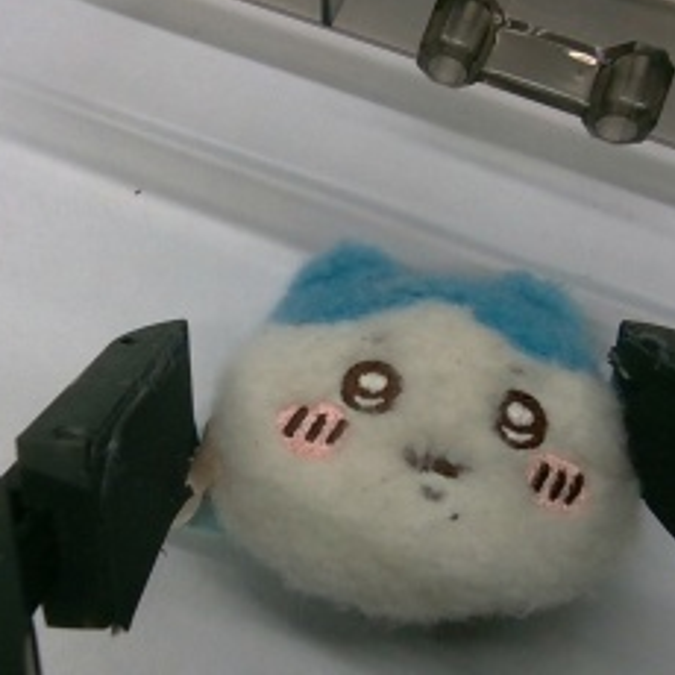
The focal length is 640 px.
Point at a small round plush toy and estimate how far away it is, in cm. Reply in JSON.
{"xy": [427, 491], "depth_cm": 7.9}
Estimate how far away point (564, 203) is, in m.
0.135
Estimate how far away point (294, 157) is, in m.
0.137
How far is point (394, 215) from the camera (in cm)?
13.3
